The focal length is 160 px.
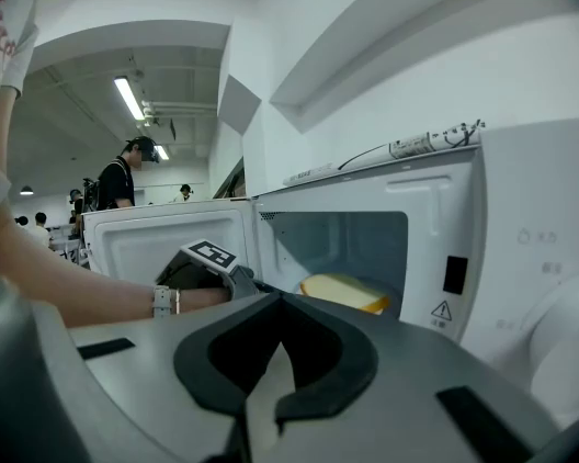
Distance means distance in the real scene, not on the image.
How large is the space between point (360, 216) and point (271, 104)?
64.8cm

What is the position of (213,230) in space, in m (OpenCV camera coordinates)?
(-0.154, 0.001, 0.317)

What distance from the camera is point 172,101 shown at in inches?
86.78

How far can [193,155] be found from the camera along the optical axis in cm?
445.0

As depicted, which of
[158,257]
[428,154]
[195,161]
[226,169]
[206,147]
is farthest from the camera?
[195,161]

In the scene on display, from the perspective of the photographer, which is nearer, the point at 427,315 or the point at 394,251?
the point at 427,315

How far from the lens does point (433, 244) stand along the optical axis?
0.268 ft

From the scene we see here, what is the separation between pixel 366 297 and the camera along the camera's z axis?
9.40 inches

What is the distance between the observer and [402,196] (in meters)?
0.094

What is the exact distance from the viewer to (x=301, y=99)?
0.630 m

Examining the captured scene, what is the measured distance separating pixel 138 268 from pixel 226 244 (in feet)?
0.619

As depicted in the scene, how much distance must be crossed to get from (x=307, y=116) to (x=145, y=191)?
18.525 feet

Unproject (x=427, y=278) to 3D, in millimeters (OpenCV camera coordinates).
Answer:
(88, 31, 88)

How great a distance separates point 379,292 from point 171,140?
16.859ft

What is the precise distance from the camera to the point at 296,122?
70.0 centimetres

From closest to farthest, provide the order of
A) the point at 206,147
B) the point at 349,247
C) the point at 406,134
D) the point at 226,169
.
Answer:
the point at 406,134 → the point at 349,247 → the point at 226,169 → the point at 206,147

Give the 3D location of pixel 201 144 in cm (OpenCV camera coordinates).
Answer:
(-250.2, -242.4, 395.3)

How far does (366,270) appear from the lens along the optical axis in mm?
439

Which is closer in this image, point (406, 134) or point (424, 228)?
point (424, 228)

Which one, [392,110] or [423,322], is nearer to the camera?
[423,322]

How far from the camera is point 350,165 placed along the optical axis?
0.136 metres

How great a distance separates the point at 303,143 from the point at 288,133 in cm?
8.2

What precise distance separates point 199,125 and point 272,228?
418.6 cm
